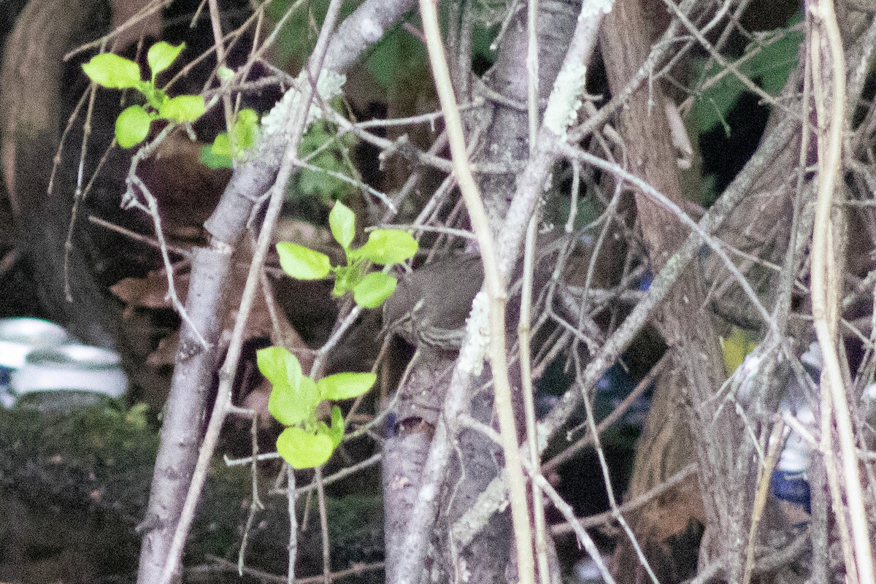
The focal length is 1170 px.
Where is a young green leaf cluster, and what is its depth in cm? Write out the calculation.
Position in the image: (355, 259)
Endpoints: (280, 258), (410, 258)
Size in pixels = 410 - 280 = 130 px
Actual size ≈ 6.1 cm
Depth = focal length * actual size / size in pixels = 1170 * 6.1 / 130 = 54.9 cm
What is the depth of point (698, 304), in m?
0.733
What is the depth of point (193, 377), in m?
0.675
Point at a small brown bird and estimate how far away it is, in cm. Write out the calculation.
Position in the image: (434, 302)
Endpoints: (399, 335), (480, 258)
Size in pixels = sqrt((480 - 399)^2 + (335 - 258)^2) = 112 px
Actual size ≈ 6.3 cm
Depth = focal length * actual size / size in pixels = 1170 * 6.3 / 112 = 65.8 cm
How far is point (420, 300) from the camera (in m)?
0.662
